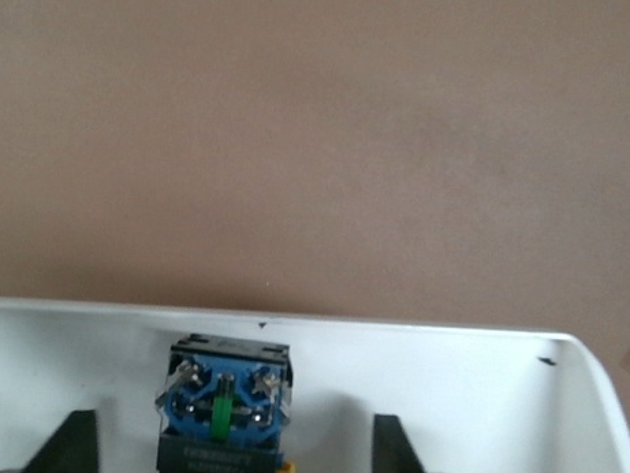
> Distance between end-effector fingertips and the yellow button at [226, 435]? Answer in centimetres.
1.8 cm.
